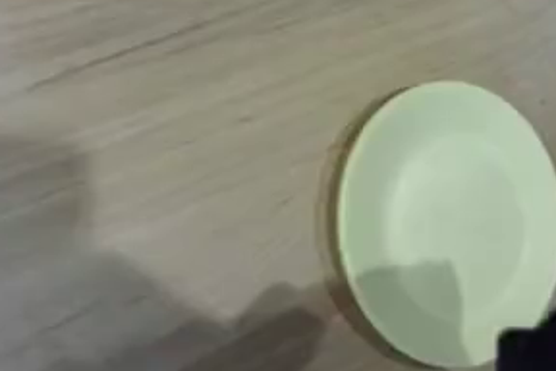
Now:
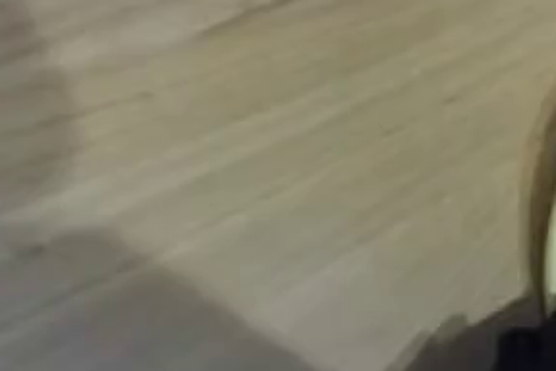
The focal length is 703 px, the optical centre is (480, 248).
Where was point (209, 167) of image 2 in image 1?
[37, 164]
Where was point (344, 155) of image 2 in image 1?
[146, 158]
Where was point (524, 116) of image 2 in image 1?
[322, 130]
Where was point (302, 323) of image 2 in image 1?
[110, 264]
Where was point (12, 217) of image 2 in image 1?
out of view
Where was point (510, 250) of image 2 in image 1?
[310, 226]
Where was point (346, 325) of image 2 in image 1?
[148, 268]
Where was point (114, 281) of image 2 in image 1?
out of view
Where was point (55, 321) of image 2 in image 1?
out of view
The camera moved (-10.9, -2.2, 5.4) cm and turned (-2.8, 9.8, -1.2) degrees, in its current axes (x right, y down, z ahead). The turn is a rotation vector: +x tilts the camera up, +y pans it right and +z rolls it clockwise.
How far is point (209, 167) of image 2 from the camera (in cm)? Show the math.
Match in image 1: (37, 164)
Lens distortion: small
With the camera's turn undone = (37, 164) rotated by (2.8, -9.8, 1.2) degrees = (-156, 103)
Shift in x = -156 - 209 = -365 px
Pixels from centre = -156 - 480 = -636 px
Depth = (focal length * move right - pixels from centre * move ahead) / shift = (703 * (-10.9) - (-636) * 5.4) / (-365) = (-7662.7 - (-3434.4)) / (-365) = -4228.3 / (-365) = 11.6 cm
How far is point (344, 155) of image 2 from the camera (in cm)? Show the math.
Match in image 1: (146, 158)
Lens distortion: small
With the camera's turn undone = (146, 158) rotated by (2.8, -9.8, 1.2) degrees = (-17, 102)
Shift in x = -17 - 344 = -361 px
Pixels from centre = -17 - 480 = -497 px
Depth = (focal length * move right - pixels from centre * move ahead) / shift = (703 * (-10.9) - (-497) * 5.4) / (-361) = (-7662.7 - (-2683.8)) / (-361) = -4978.9 / (-361) = 13.8 cm
